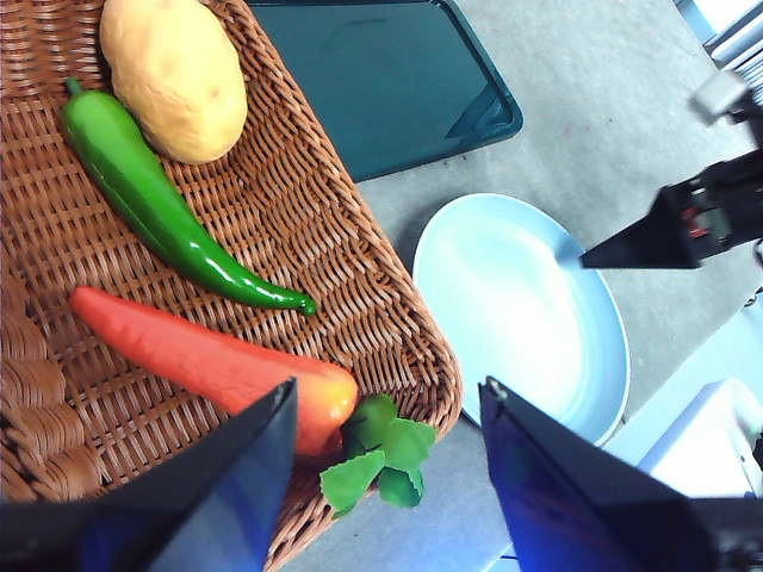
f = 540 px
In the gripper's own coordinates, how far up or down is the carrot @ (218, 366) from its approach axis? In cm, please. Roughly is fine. In gripper coordinates, the vertical correction needed to align with the carrot @ (218, 366) is 5 cm down.
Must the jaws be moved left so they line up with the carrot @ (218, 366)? Yes
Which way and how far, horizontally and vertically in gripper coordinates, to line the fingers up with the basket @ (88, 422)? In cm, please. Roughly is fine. To center the basket @ (88, 422) on the tool axis, the gripper moves 14 cm left and 7 cm down.
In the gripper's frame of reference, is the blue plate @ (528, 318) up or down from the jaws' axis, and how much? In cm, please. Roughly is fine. The TCP, moving up or down in the gripper frame to center on the blue plate @ (528, 318), needs to go 10 cm down.
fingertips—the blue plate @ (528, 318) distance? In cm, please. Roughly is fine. The fingertips are 31 cm from the blue plate @ (528, 318).
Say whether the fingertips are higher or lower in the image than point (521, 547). The fingertips are higher in the image.
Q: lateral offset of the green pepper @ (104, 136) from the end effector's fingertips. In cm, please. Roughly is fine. Something like 14 cm left.
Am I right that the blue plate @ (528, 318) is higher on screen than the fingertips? Yes.
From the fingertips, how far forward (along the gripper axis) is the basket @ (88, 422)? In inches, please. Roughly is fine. About 4 in along the axis.
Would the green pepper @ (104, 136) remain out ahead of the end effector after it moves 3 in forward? Yes
